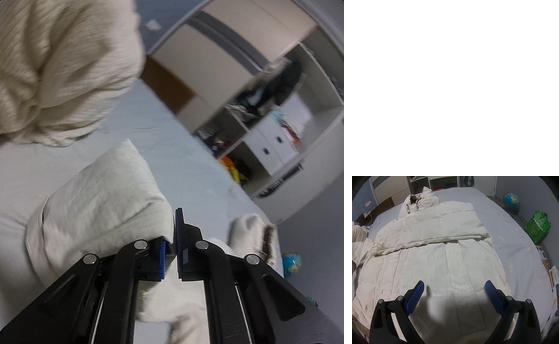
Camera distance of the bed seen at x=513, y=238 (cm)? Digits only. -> 21.8
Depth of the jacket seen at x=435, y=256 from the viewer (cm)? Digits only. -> 17.1
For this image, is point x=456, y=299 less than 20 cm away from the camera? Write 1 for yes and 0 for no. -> 1
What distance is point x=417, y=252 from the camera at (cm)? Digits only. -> 18.8
